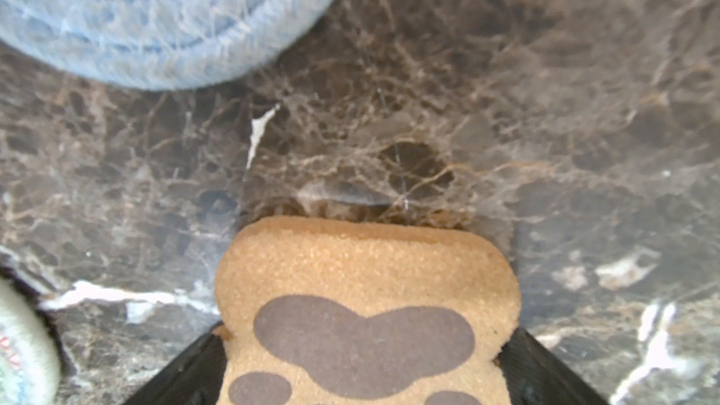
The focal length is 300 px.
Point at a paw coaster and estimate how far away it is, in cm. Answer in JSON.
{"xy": [370, 316], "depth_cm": 8.5}
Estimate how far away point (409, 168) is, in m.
0.076
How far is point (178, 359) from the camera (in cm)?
7.7
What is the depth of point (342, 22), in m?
0.064
